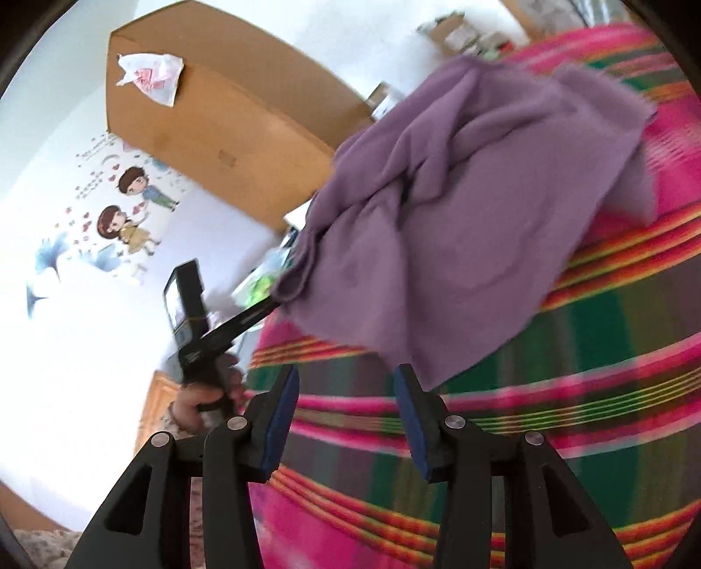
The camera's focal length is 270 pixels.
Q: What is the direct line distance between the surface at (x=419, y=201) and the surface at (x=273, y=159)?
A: 109.7 cm
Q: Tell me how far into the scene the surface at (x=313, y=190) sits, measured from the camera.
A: Somewhere near 120.8 cm.
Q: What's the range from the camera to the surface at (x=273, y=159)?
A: Depth: 107.9 cm.
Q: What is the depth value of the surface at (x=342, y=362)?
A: 24.5 cm.
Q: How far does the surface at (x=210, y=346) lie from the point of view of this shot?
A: Close to 24.7 cm.
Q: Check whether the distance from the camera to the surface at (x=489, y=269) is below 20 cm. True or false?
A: True
